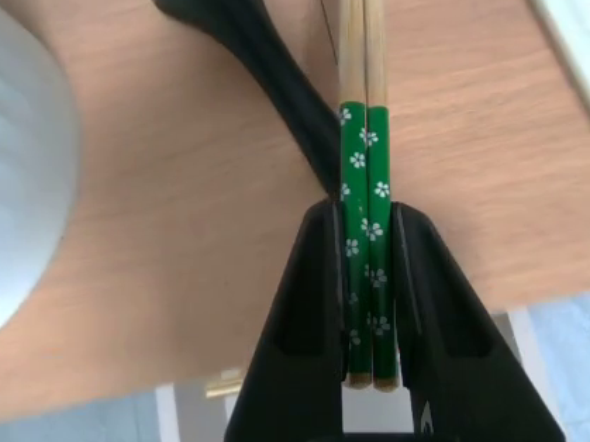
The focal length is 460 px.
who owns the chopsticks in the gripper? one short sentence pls I can't tell who owns them from the photo.
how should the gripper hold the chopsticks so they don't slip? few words Firm, even grip, keep them parallel
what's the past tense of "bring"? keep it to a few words It's "brought"
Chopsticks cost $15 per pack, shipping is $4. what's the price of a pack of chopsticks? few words $15 per pack
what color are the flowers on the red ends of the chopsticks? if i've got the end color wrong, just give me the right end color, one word Green
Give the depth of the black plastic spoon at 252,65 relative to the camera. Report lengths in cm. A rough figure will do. approx. 21cm
